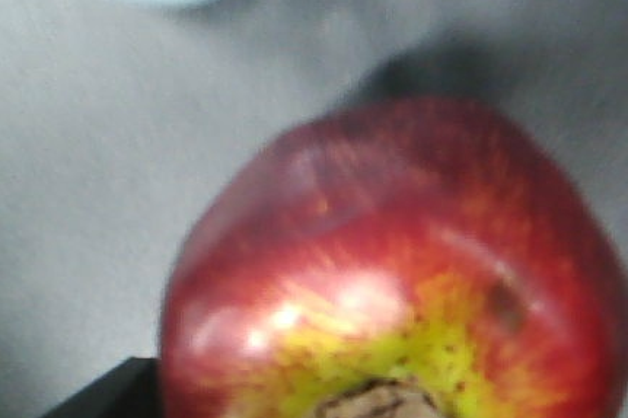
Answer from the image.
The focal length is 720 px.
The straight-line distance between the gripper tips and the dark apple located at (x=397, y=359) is 4.2 cm.
